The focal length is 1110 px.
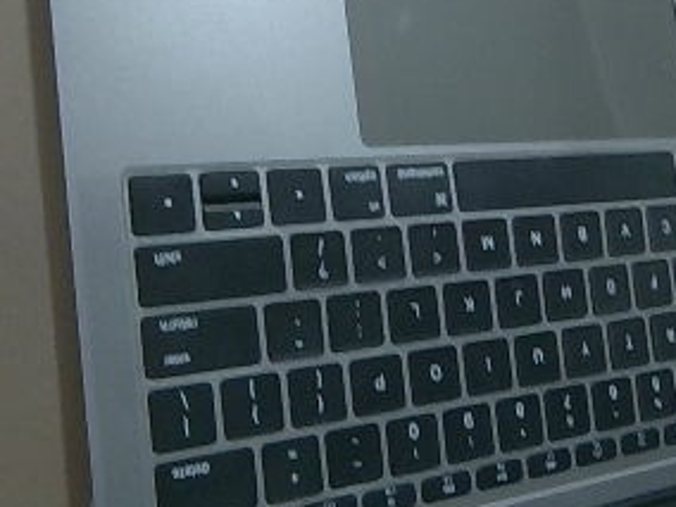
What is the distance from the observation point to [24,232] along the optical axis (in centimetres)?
30.0

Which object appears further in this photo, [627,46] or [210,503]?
[627,46]

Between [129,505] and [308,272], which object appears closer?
[129,505]

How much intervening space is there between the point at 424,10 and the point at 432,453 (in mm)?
137

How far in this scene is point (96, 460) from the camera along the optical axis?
293 millimetres

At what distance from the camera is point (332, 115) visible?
33.0cm

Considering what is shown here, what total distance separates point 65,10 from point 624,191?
190mm

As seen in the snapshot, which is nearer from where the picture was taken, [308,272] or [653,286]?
[308,272]

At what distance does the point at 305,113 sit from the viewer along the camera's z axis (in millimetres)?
327

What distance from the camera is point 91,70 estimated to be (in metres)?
0.303

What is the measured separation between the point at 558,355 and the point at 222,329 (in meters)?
0.112

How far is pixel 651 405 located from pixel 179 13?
199mm

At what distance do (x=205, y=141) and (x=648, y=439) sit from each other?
17.7 centimetres

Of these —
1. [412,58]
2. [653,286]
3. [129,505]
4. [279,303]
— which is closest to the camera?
[129,505]

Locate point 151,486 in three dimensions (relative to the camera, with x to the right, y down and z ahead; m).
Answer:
(-0.047, 0.059, 0.298)

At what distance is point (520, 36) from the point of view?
0.363 m

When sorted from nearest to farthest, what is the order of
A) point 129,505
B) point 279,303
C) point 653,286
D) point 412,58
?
1. point 129,505
2. point 279,303
3. point 412,58
4. point 653,286

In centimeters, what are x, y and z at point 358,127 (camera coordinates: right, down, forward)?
(0.6, -3.8, 33.3)

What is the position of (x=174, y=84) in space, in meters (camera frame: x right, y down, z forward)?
(-0.044, -0.047, 0.312)

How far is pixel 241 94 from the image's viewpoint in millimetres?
319

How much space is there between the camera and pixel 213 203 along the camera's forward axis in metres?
0.314

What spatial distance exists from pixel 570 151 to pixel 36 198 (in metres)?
0.169

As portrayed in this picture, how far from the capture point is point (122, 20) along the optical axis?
30.8cm
